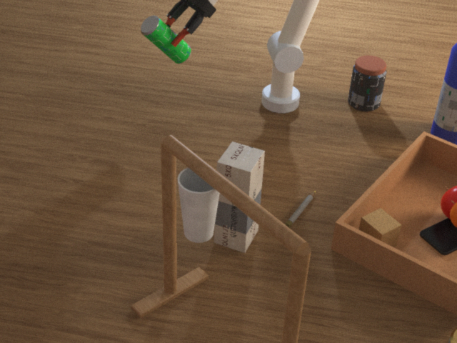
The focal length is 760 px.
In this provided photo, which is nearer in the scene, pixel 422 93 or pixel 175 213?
pixel 175 213

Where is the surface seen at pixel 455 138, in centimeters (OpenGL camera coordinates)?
(54.9, 8.0, -183.0)

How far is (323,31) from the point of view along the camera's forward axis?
2.264m

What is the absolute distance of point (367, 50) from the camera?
2187 mm

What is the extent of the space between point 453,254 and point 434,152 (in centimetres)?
29.7

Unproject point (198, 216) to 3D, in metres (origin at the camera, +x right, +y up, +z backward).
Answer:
(-0.046, -0.070, -1.165)

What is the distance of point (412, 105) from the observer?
6.473 ft

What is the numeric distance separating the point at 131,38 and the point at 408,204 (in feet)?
3.188

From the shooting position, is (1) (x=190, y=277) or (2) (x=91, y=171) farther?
(2) (x=91, y=171)

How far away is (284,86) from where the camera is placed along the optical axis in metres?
1.892

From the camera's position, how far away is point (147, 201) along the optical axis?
1.642 meters

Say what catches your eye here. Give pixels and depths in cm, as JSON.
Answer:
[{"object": "box", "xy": [249, 180], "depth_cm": 141.0}, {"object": "cup", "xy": [197, 206], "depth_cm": 114.9}]

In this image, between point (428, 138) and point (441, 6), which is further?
point (441, 6)

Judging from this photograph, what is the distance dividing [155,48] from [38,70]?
33.3 cm

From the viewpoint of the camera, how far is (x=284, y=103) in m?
1.900

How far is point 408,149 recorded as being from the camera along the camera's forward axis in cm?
169.7

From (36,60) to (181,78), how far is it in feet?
1.332

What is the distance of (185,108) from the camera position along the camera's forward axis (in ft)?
6.311
